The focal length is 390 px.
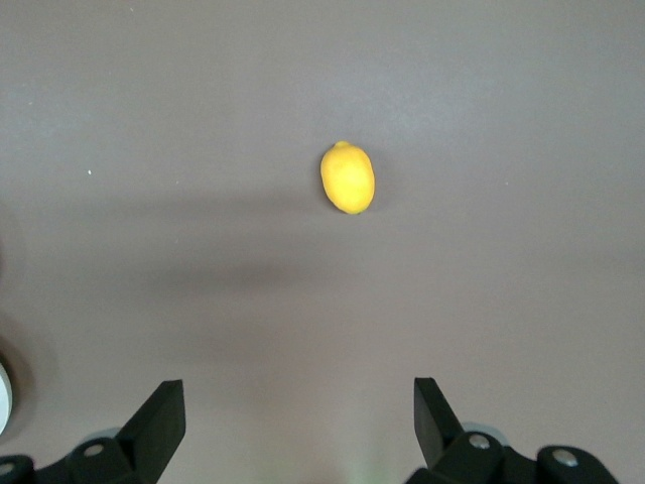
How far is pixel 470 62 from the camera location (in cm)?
48.4

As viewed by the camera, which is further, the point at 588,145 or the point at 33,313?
the point at 33,313

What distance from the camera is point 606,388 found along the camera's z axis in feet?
1.958

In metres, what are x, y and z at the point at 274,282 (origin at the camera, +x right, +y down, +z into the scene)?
(-0.072, 0.056, 0.556)

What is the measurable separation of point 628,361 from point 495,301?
0.234 m

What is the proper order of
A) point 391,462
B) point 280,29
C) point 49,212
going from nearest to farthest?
point 280,29, point 49,212, point 391,462

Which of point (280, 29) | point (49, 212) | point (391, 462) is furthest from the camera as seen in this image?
point (391, 462)

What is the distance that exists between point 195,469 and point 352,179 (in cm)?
53.3

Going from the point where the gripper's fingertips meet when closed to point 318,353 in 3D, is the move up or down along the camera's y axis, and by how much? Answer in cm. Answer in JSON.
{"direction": "down", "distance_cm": 10.4}

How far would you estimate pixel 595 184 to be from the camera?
1.707ft

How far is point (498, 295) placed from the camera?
0.560 m

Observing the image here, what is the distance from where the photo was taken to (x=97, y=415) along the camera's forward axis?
0.609 metres

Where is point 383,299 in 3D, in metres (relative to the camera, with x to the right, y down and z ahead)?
(0.084, 0.081, 0.562)

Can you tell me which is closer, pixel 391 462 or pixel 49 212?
pixel 49 212

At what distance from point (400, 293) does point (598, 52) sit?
1.294ft

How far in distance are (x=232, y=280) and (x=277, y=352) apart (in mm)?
128

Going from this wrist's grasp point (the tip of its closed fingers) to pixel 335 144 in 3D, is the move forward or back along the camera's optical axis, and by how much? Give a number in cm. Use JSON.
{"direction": "forward", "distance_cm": 34.5}

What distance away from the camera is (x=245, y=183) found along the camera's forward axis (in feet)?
1.714

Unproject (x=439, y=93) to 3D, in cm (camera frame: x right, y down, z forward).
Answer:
(14.6, -19.1, 49.4)

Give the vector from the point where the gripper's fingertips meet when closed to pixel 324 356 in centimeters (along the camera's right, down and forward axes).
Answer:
(0.9, 10.9, 42.0)

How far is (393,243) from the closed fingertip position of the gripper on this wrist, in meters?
0.398

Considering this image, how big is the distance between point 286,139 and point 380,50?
16.0 cm

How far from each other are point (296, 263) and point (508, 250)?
0.975 feet

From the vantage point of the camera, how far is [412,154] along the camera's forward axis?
51.4 cm

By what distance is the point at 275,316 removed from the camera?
0.568 metres

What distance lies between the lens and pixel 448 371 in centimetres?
59.0

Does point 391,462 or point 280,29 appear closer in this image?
point 280,29
